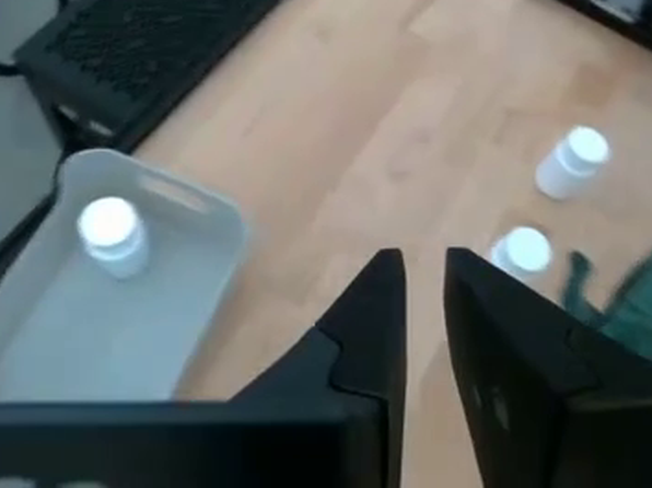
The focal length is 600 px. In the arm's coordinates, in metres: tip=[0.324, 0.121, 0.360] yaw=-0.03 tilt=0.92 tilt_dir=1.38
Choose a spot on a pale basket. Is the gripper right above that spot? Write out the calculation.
Pale basket: pixel (65, 341)
Where the gripper would land: (276, 461)
Error right in the picture ≈ -0.157 m
Error up in the picture ≈ 0.073 m
Picture right, in the arm's axes = (cos(yaw), sin(yaw)) = (cos(-0.03), sin(-0.03)) = (1.000, -0.030)
Picture up, in the arm's axes = (-sin(yaw), cos(yaw)) = (0.030, 1.000)
Move = error right × picture right + error up × picture up = -0.157 × (1.000, -0.030) + 0.073 × (0.030, 1.000) = (-0.155, 0.078) m
New position = tip + move = (0.324, 0.121) + (-0.155, 0.078) = (0.169, 0.199) m
Length of the move = √((-0.155)² + 0.078²) = 0.174 m
Lined up (within 0.02 m)? 0.174 ≥ 0.02, so no
